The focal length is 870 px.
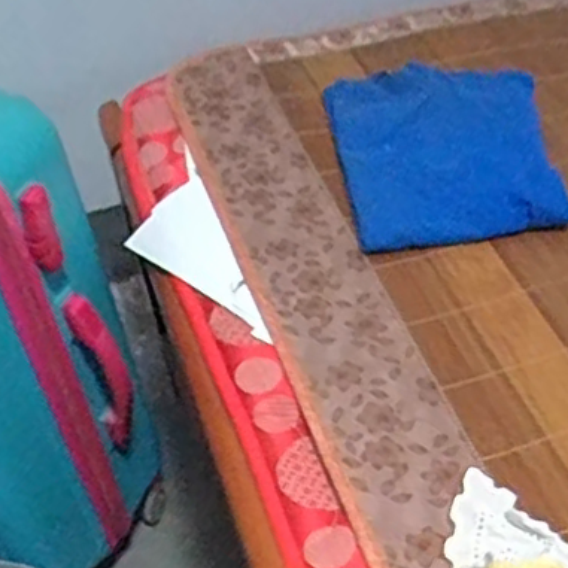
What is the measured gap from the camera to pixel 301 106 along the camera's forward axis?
3.382ft

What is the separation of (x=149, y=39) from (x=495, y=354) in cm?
79.4

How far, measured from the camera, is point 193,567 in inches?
45.29

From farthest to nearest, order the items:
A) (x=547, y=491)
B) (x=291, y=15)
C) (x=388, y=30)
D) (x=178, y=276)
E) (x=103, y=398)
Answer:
(x=291, y=15)
(x=388, y=30)
(x=103, y=398)
(x=178, y=276)
(x=547, y=491)

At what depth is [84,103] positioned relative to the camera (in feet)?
4.42

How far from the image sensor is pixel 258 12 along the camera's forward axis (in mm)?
1352

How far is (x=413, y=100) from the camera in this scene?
38.46 inches

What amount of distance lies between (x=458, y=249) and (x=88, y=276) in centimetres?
37.3

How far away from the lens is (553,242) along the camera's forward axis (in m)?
0.84

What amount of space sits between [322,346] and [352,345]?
0.03m

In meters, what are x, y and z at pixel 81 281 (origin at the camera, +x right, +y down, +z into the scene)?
(-0.199, -0.001, 0.890)

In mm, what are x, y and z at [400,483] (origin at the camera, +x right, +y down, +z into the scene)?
(90, 154, 651)

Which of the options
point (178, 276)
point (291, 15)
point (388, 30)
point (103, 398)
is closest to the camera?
point (178, 276)

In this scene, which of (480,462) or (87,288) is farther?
(87,288)

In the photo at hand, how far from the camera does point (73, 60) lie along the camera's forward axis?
4.264ft

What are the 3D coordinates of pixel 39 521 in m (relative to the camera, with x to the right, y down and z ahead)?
(-0.262, 0.257, 0.947)

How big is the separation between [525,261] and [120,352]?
435 mm

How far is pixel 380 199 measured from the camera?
88.5 cm

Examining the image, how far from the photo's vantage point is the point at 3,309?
808 millimetres

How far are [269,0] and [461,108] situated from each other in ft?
1.59

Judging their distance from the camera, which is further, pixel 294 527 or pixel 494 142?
pixel 494 142

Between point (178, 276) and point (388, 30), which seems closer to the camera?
point (178, 276)

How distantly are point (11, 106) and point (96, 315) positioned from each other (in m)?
0.21
